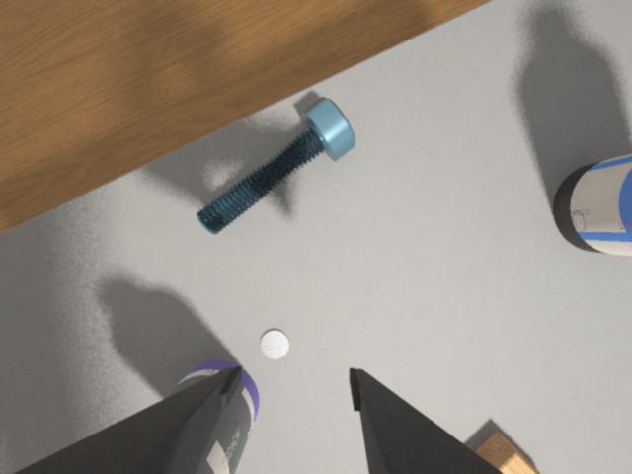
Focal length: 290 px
Please determine whether the bolt located at (288, 160) is closer to the camera than the spot at (65, 70). True or false?

true

Estimate the distance that separates the bolt located at (288, 160) and the coin located at (275, 344). I need it in m.

0.132 m

am i right that the spot at (30, 152) is further from camera than the spot at (410, 291)
True or false?

true

Let me know the depth of the coin located at (275, 344). I need it in m.

0.215 m

Of the spot at (357, 134) and the spot at (128, 84), which one is farther from the camera?

the spot at (128, 84)

Distance, the spot at (357, 134) to the spot at (12, 110) in m?

1.509 m

